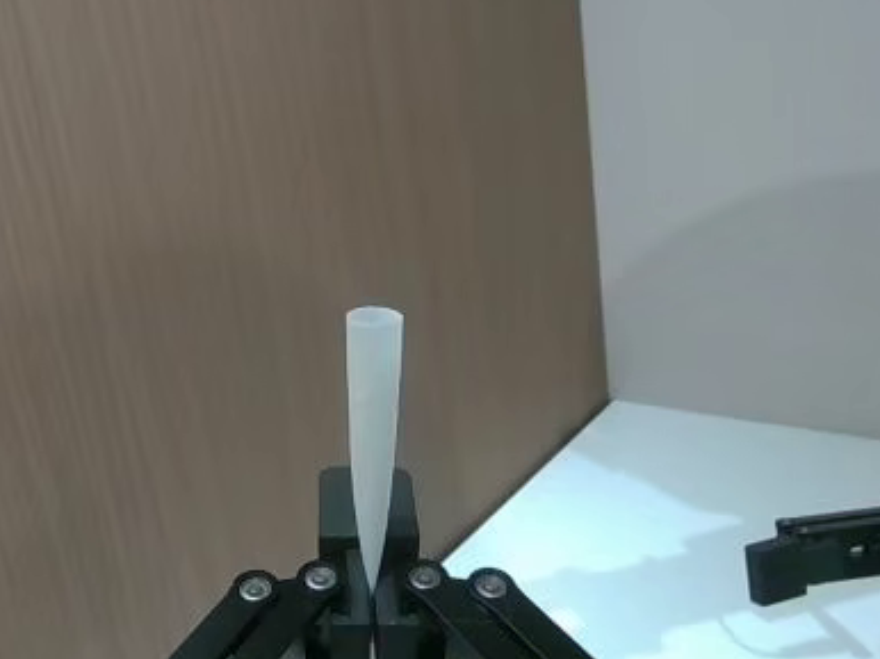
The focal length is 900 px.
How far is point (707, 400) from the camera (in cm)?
85.5
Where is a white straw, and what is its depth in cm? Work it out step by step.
Location: (375, 329)
Edge pixels: (375, 308), (375, 582)
Size in the image = 582 − 308 = 274 px
Real size ≈ 4.9 cm
Depth = focal length × real size / size in the image = 900 × 4.9 / 274 = 16.1 cm
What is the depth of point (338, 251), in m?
0.582
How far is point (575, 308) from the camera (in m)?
0.849
